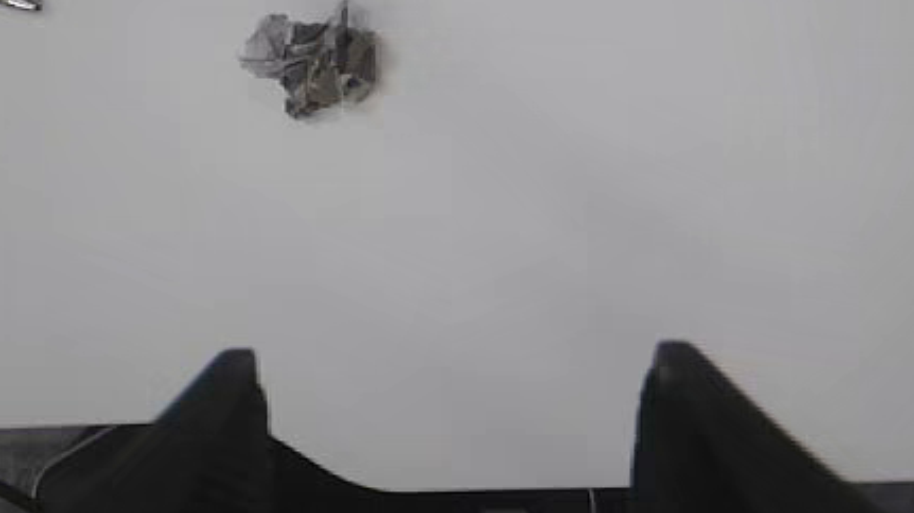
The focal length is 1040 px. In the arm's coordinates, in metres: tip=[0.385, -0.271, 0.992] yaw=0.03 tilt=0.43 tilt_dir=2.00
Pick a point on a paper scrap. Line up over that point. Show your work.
Paper scrap: at (312, 62)
Spot straight below the gripper: (552, 216)
Gap right in the picture ≈ -0.075 m
Gap up in the picture ≈ 0.048 m
Picture right, in the arm's axes = (cos(yaw), sin(yaw)) = (cos(0.03), sin(0.03)) = (1.000, 0.030)
Picture up, in the arm's axes = (-sin(yaw), cos(yaw)) = (-0.030, 1.000)
Move = gap right * picture right + gap up * picture up = -0.075 * (1.000, 0.030) + 0.048 * (-0.030, 1.000) = (-0.076, 0.046) m
Goal = tip + move = (0.385, -0.271) + (-0.076, 0.046) = (0.309, -0.225) m
Length of the move = sqrt((-0.076)^2 + 0.046^2) = 0.089 m
Already lined up (within 0.02 m)? 0.089 >= 0.02, so no
